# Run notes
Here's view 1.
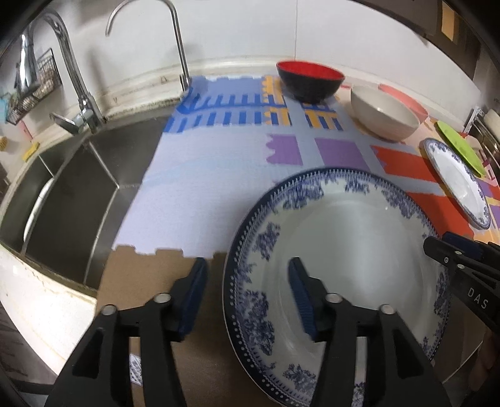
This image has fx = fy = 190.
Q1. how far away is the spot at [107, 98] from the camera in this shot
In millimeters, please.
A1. 337 mm.

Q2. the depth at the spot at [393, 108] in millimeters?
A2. 227 mm.

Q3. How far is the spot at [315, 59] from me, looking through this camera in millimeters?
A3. 298 mm.

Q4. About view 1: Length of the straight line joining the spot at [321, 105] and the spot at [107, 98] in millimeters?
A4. 515 mm.

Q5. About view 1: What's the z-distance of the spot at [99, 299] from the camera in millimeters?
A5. 117 mm.

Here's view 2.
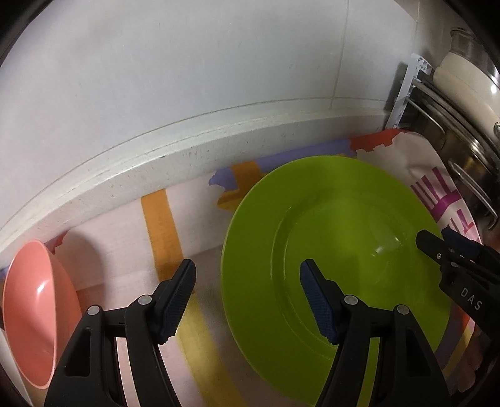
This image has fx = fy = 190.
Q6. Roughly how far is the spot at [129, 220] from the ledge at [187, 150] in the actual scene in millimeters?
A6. 79 mm.

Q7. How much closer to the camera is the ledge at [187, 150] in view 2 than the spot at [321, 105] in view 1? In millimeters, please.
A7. 122 mm.

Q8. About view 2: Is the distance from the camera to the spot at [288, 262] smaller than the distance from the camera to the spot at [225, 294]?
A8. No.

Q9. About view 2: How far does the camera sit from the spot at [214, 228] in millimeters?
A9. 148 mm.

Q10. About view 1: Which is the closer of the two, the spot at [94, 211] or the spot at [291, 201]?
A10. The spot at [291, 201].

